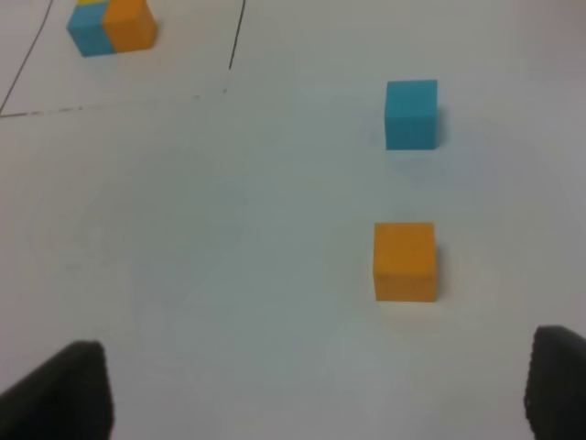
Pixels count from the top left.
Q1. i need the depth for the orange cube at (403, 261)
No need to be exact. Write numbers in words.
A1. thirty-six centimetres

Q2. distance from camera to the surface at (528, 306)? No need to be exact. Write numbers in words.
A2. thirty-seven centimetres

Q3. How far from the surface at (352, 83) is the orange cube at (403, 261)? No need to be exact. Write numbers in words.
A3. twenty-three centimetres

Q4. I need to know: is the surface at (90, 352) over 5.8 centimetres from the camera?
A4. yes

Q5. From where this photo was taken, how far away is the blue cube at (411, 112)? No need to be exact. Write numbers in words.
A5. forty-three centimetres

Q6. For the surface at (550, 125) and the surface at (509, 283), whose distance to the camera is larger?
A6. the surface at (550, 125)

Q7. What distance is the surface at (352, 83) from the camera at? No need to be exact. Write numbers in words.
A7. fifty-three centimetres

